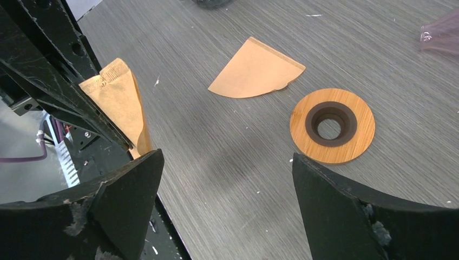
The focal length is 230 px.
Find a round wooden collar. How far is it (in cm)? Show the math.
Position in the image: (333, 104)
Edge pixels: (332, 88), (332, 163)
Apparent size = 163 - 88 = 75 px
Actual size ≈ 9.9 cm
Depth = focal length × actual size / apparent size = 230 × 9.9 / 75 = 30.4 cm
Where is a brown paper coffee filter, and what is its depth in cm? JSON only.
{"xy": [260, 70], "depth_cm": 37.3}
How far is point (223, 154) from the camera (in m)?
0.350
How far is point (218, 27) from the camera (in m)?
0.428
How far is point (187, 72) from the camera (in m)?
0.418
